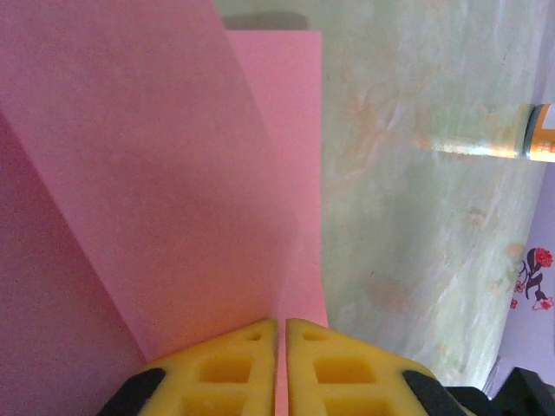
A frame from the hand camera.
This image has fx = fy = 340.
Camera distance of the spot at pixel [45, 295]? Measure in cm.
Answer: Around 5.3 cm.
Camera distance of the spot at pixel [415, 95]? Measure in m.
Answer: Maybe 0.132 m.
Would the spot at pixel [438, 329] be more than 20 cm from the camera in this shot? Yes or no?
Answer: Yes
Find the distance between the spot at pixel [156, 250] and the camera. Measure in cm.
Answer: It's 6.5 cm away.
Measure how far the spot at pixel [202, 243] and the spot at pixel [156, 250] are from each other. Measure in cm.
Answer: Roughly 1.0 cm in a straight line.
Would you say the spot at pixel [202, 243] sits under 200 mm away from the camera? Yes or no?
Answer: Yes
